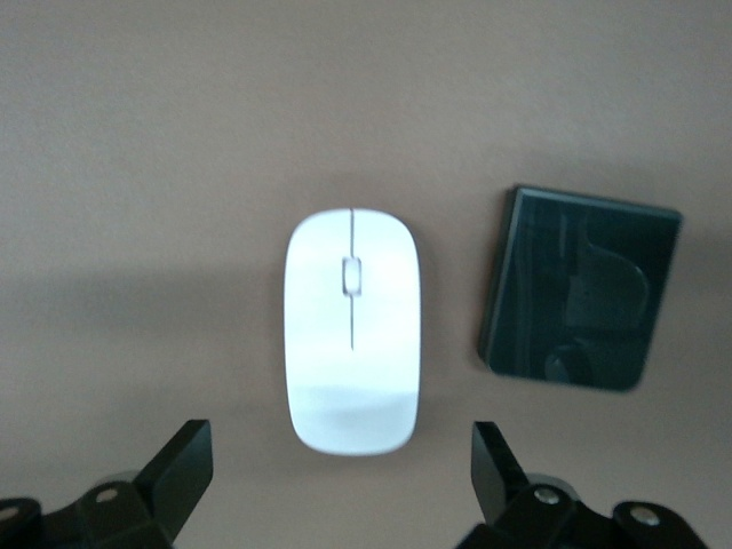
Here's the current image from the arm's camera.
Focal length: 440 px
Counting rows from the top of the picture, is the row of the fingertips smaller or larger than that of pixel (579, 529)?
smaller
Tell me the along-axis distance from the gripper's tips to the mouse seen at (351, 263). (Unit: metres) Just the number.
0.02
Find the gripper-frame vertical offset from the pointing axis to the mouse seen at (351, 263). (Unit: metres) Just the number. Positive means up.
0.07
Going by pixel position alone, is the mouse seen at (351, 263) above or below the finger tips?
above
